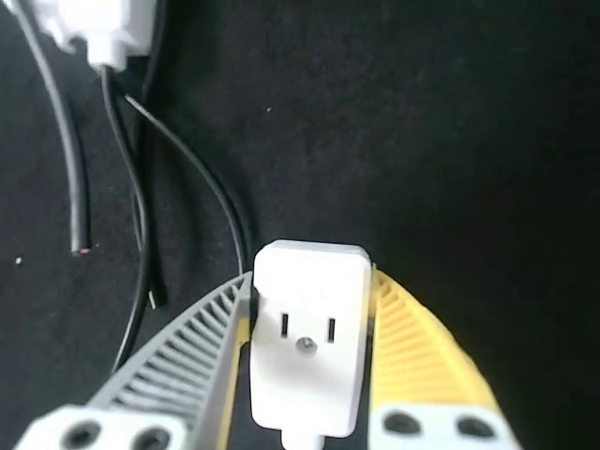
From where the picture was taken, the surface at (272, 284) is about four inches away.
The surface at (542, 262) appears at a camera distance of four inches.
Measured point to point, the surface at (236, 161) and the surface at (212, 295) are two inches apart.
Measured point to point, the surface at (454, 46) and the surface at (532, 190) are two inches apart.
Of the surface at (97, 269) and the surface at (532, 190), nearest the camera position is the surface at (532, 190).
